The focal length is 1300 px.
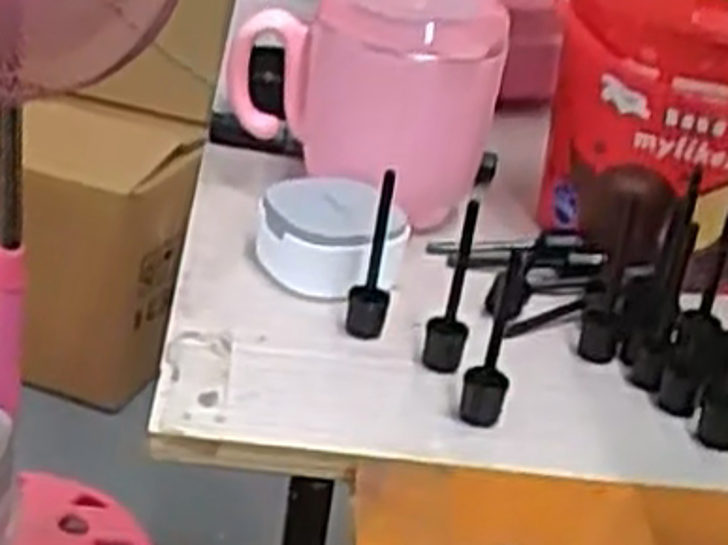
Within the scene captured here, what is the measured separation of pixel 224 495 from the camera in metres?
1.43

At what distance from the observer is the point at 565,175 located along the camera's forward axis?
0.55 m

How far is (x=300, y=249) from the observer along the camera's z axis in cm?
48.5

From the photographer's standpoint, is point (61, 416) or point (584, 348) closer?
point (584, 348)

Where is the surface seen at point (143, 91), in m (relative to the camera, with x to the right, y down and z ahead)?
(-0.266, -0.219, 1.566)

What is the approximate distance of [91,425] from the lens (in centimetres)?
156.9

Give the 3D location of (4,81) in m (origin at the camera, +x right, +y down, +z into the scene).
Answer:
(-0.284, -0.151, 1.025)

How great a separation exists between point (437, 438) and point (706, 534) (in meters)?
0.09

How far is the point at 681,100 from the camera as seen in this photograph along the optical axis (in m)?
0.50

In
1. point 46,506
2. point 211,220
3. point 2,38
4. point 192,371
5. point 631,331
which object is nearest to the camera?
point 192,371

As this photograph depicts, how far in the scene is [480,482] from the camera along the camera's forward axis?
404 millimetres

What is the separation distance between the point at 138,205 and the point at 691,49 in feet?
3.60

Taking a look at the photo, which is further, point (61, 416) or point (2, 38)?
point (61, 416)

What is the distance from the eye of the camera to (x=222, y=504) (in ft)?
4.71

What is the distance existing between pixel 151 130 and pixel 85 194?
0.440 feet

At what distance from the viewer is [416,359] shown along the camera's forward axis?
1.521 ft

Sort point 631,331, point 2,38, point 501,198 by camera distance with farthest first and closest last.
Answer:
point 2,38, point 501,198, point 631,331

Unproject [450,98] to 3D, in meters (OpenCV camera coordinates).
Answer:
(0.035, -0.070, 0.524)

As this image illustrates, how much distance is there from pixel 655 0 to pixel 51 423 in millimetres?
1234

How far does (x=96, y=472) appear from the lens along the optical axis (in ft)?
5.05

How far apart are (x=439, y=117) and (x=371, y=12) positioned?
52mm

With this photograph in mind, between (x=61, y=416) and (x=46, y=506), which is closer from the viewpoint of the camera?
(x=46, y=506)

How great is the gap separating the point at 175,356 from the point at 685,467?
0.17 meters
